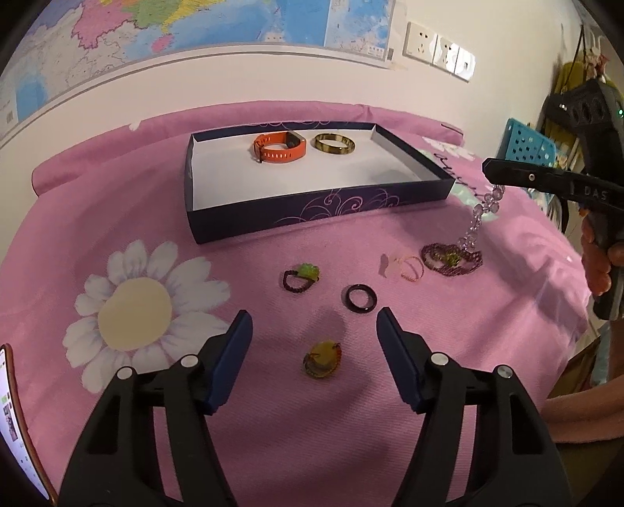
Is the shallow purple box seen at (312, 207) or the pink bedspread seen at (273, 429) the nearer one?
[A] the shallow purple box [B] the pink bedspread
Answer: B
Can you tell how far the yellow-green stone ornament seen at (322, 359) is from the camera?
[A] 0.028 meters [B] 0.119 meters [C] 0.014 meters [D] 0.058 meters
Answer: B
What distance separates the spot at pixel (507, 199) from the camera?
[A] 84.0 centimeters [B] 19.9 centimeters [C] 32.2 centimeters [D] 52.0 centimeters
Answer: C
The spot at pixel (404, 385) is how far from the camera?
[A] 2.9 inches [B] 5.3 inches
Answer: A
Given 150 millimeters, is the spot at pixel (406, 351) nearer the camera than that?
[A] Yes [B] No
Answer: A
